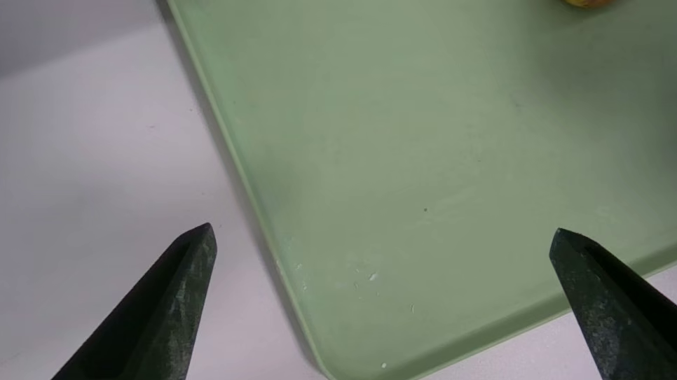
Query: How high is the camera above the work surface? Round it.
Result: 0.25m
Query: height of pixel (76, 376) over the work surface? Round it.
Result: 0.17m
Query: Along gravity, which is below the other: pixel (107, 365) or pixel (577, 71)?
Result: pixel (577, 71)
